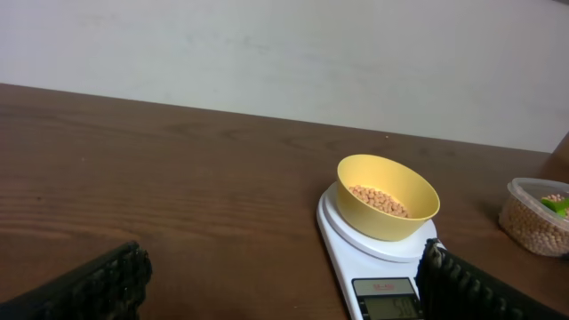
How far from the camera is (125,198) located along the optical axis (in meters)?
0.325

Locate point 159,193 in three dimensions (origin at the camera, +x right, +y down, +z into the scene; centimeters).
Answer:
(-15.3, 3.9, 34.6)

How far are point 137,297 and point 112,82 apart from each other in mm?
540

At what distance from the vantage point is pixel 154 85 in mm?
536

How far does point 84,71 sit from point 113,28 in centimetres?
9.5

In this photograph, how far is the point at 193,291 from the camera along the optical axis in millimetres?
252

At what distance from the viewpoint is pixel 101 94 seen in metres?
0.526

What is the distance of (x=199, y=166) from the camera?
1.349ft

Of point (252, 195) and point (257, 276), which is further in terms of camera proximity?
point (252, 195)

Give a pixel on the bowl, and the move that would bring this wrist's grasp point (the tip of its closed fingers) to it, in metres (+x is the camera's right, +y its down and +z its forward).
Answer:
(396, 226), offset (0.110, 0.031, 0.189)

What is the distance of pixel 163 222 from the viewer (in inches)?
12.15

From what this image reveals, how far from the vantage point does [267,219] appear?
0.351 m

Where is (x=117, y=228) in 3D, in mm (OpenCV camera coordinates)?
(-170, 69, 288)

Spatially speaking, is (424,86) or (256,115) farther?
(424,86)

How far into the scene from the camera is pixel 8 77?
480 millimetres

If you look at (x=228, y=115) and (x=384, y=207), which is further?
(x=228, y=115)

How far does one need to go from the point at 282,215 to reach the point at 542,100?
2.703ft

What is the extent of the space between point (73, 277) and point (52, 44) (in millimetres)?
562
